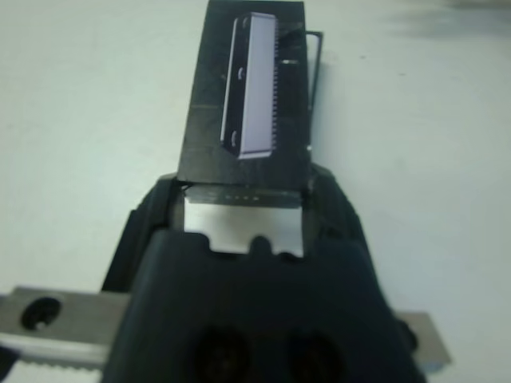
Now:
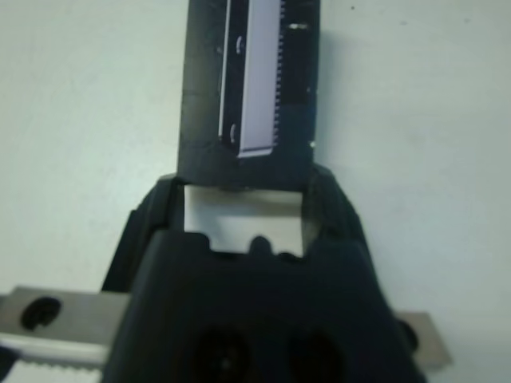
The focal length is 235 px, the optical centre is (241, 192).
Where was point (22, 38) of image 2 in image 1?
[91, 36]
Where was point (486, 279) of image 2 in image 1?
[446, 277]
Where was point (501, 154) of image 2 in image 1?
[468, 183]
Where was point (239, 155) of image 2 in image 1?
moved
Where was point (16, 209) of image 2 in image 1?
[64, 168]
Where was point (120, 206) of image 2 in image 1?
[155, 178]
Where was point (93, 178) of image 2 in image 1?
[136, 153]
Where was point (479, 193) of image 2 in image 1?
[446, 210]
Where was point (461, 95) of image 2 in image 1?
[441, 135]
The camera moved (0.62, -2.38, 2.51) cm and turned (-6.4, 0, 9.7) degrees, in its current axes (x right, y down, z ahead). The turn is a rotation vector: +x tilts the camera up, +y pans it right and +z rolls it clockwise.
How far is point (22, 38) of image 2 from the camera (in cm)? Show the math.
Match in image 1: (91, 36)
Lens distortion: too large to triangulate
Depth ≈ 18.0 cm
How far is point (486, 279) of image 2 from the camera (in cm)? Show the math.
Match in image 1: (446, 277)
Lens distortion: too large to triangulate
Depth ≈ 9.0 cm
